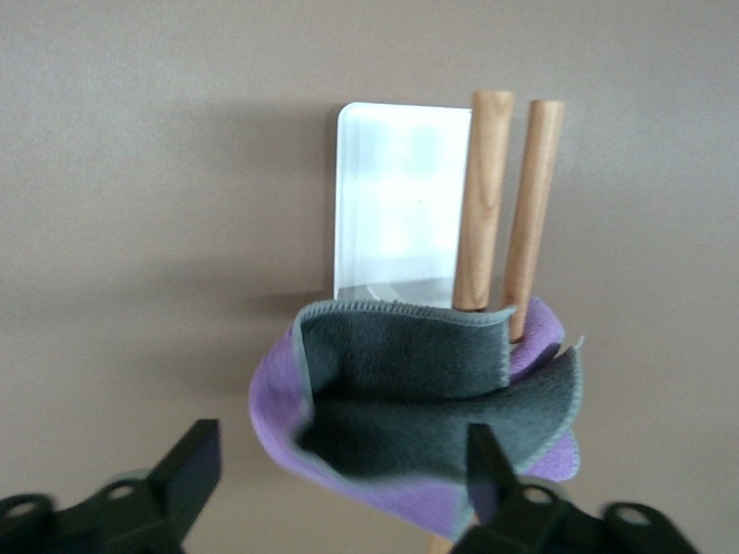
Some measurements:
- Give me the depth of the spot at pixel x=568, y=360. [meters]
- The depth is 0.226 m.
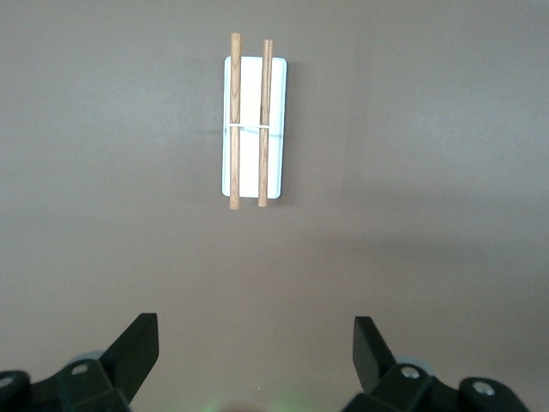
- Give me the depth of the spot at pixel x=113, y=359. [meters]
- The depth is 0.114 m.
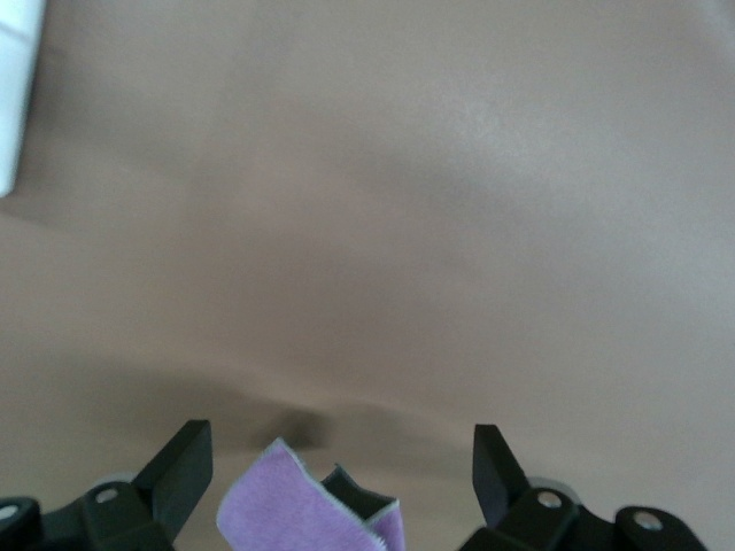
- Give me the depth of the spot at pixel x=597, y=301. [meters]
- The depth is 0.452 m.
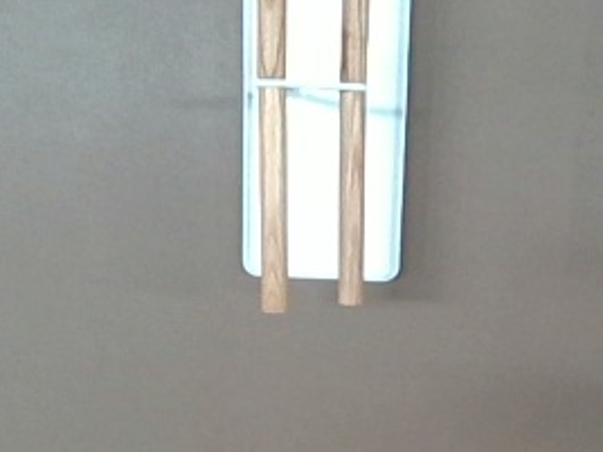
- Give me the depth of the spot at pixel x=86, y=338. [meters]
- The depth is 0.616 m.
